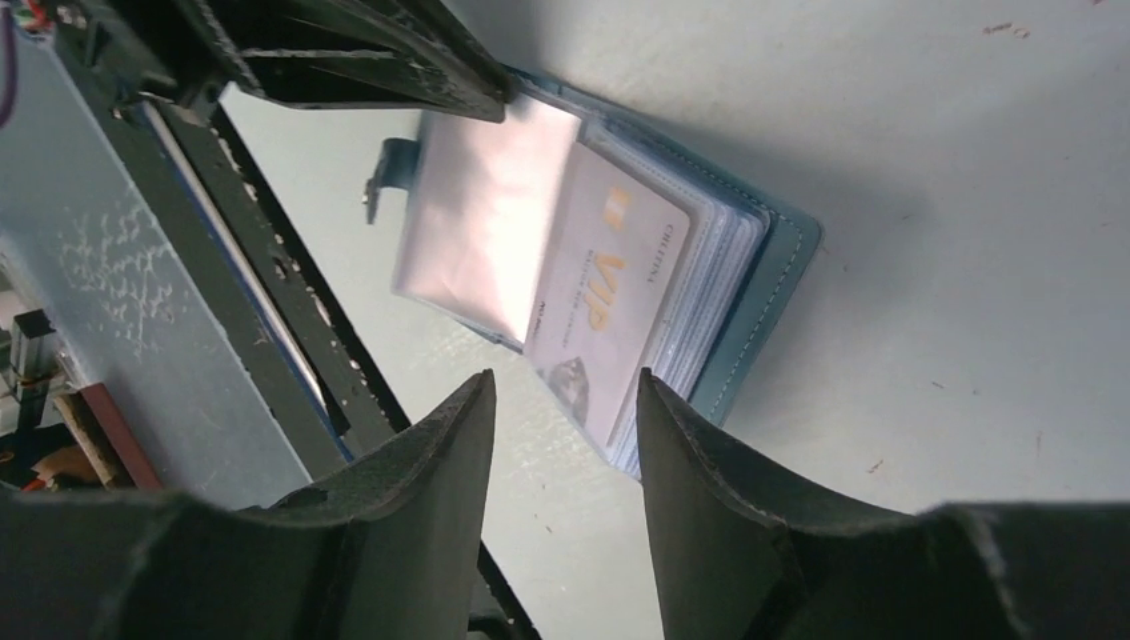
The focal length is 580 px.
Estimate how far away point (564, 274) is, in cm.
19.2
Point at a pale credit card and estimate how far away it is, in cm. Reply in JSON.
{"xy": [617, 240], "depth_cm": 17.3}
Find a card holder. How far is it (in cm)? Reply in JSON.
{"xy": [790, 240], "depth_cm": 16.2}
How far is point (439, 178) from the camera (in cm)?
21.9
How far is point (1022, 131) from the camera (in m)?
0.129
